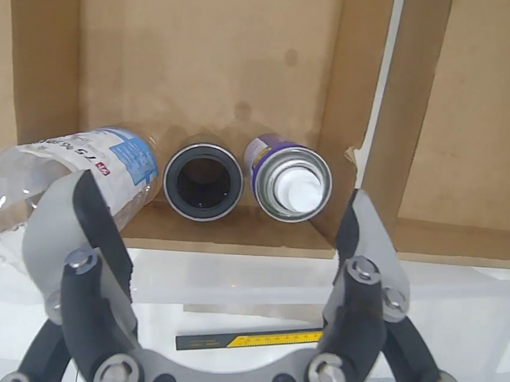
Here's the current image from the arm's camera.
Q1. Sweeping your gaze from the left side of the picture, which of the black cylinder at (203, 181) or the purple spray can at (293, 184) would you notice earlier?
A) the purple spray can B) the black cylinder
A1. B

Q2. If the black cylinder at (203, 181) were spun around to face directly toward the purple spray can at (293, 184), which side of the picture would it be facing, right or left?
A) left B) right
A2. B

